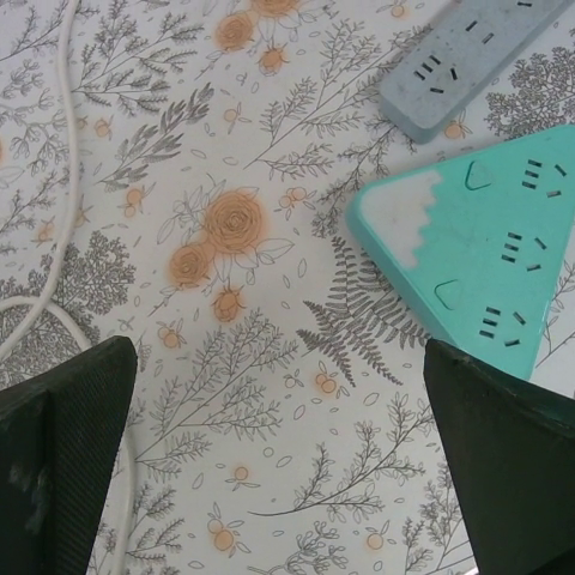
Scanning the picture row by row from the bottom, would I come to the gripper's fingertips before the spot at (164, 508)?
no
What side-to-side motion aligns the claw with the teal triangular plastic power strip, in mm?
right by 102 millimetres
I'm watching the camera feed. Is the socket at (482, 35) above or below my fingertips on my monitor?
above
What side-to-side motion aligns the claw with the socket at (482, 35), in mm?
right by 119 millimetres
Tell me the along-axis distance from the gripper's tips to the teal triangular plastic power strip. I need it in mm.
105 millimetres
